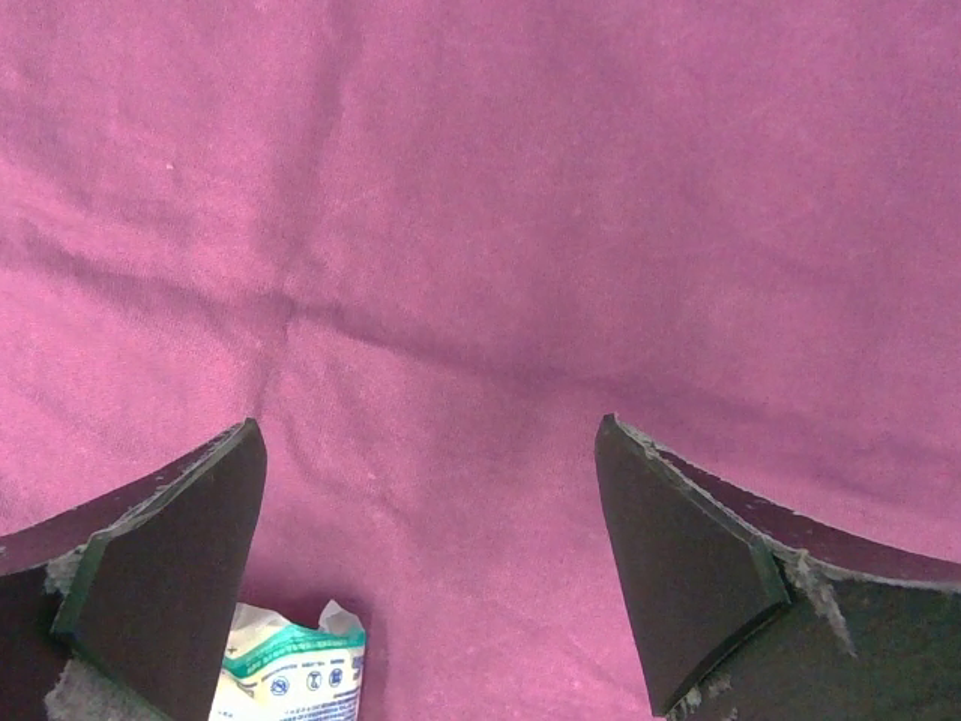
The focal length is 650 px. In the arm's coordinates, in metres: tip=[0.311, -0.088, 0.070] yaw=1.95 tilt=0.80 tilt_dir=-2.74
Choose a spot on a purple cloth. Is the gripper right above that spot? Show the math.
Purple cloth: at (413, 226)
Where the gripper would land: (434, 397)
Offset right in the image ≈ -0.006 m
Offset up in the image ≈ 0.055 m
Image right, in the arm's axes = (cos(yaw), sin(yaw)) = (cos(1.95), sin(1.95)) = (-0.370, 0.929)
Image up, in the arm's axes = (-sin(yaw), cos(yaw)) = (-0.929, -0.370)
Move = offset right × image right + offset up × image up = -0.006 × (-0.370, 0.929) + 0.055 × (-0.929, -0.370) = (-0.049, -0.026) m
Goal = tip + move = (0.311, -0.088) + (-0.049, -0.026) = (0.262, -0.114) m
Distance to move = √((-0.049)² + (-0.026)²) = 0.055 m
Lined up (within 0.02 m)? 0.055 ≥ 0.02, so no
